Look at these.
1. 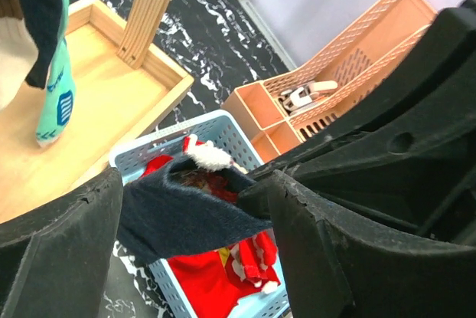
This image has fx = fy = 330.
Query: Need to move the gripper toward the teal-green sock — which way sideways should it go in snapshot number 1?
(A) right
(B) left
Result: B
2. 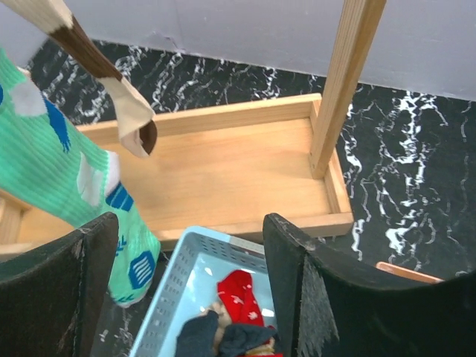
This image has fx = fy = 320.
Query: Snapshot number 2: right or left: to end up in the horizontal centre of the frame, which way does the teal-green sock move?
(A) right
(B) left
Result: A
